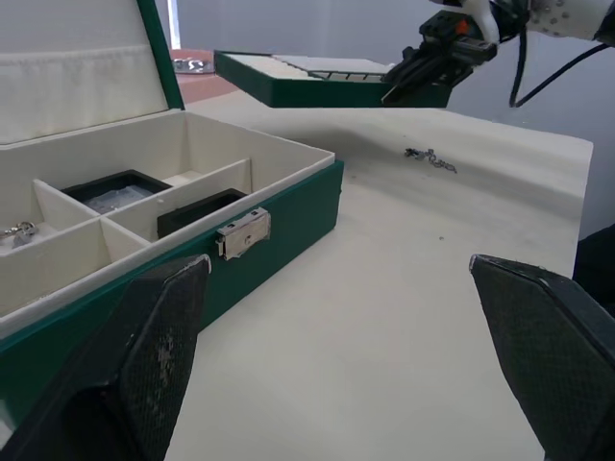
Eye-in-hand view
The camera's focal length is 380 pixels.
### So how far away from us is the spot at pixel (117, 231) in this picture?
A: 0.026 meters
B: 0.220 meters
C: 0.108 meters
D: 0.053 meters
B: 0.220 meters

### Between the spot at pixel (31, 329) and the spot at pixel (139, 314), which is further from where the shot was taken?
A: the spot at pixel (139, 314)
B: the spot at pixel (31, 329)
B: the spot at pixel (31, 329)

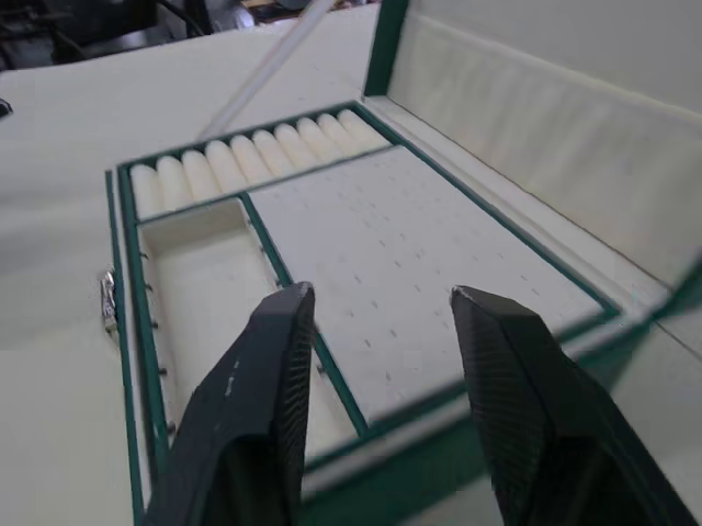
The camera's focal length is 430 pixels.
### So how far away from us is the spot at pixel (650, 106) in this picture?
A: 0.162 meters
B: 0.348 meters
A: 0.162 meters

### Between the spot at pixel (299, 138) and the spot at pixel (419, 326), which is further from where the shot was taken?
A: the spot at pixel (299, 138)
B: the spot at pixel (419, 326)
A: the spot at pixel (299, 138)

